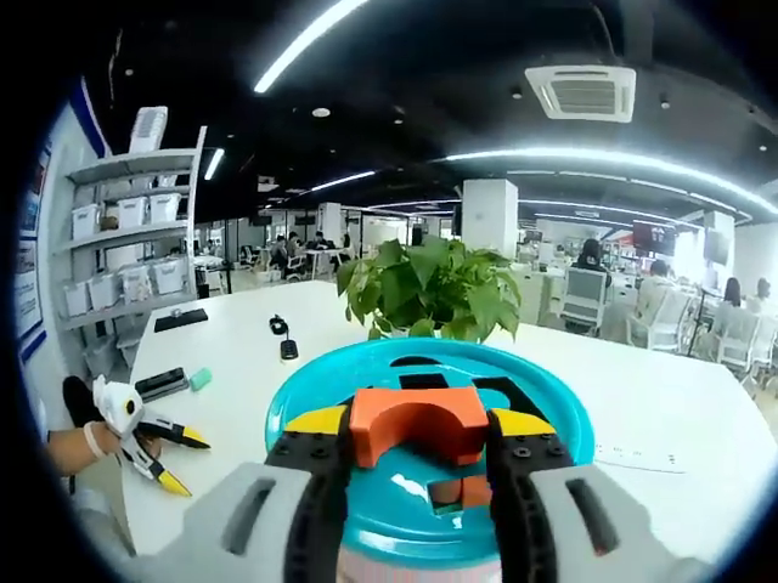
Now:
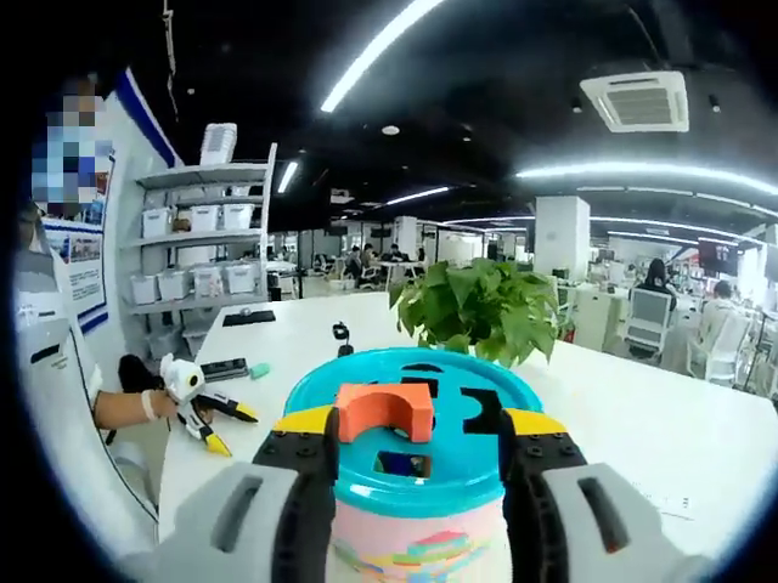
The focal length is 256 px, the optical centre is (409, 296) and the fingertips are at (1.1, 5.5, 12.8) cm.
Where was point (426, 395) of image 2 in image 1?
[477, 405]
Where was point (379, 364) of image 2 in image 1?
[370, 361]
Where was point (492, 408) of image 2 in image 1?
[521, 397]
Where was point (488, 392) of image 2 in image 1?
[504, 380]
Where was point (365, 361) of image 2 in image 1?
[353, 357]
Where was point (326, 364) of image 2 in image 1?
[309, 364]
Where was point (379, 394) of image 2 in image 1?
[413, 404]
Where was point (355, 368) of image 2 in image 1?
[345, 366]
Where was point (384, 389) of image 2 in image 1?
[418, 397]
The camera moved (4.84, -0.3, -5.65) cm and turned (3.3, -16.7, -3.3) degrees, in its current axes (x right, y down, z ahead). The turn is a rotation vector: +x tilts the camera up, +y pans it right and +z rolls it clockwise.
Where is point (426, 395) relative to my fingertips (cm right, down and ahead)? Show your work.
Same point in image 1: (477, 405)
Lens distortion: small
With the camera's turn undone = (477, 405) rotated by (-3.3, 16.7, 3.3) degrees = (562, 446)
Disparity in x = 562 − 426 = 136 px
Pixels from centre = 562 − 409 = 153 px
Depth = (focal length × move right − pixels from centre × move ahead) ÷ disparity = (256 × 4.84 − 153 × (-5.65)) ÷ 136 = (1239.04 − (-864.45)) ÷ 136 = 2103.49 ÷ 136 = 15.5 cm
Right of the camera ≈ 1.0 cm
Down from the camera ≈ 6.3 cm
From the fingertips = (right, down, depth) − fingertips = (1.0, 6.3, 15.5) − (1.1, 5.5, 12.8) = (-0.1, 0.8, 2.7) cm
Between the fingers? no
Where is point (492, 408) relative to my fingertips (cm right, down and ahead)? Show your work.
Same point in image 1: (521, 397)
Lens distortion: large, but it mostly cancels out here
With the camera's turn undone = (521, 397) rotated by (-3.3, 16.7, 3.3) degrees = (623, 447)
Disparity in x = 623 − 492 = 131 px
Pixels from centre = 623 − 409 = 214 px
Depth = (focal length × move right − pixels from centre × move ahead) ÷ disparity = (256 × 4.84 − 214 × (-5.65)) ÷ 131 = (1239.04 − (-1209.1)) ÷ 131 = 2448.14 ÷ 131 = 18.7 cm
Right of the camera ≈ 6.8 cm
Down from the camera ≈ 9.2 cm
From the fingertips = (right, down, depth) − fingertips = (6.8, 9.2, 18.7) − (1.1, 5.5, 12.8) = (5.7, 3.7, 5.9) cm
Between the fingers? no
